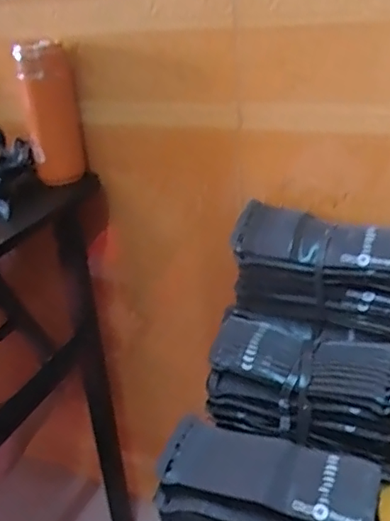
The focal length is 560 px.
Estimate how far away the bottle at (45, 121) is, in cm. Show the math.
Edge pixels: (37, 40), (67, 183)
Actual size ≈ 20.7 cm
Size in the image = √((67 − 37)² + (183 − 40)²) = 146 px
Distance = focal length × actual size ÷ size in the image = 560 × 20.7 ÷ 146 = 79.4 cm
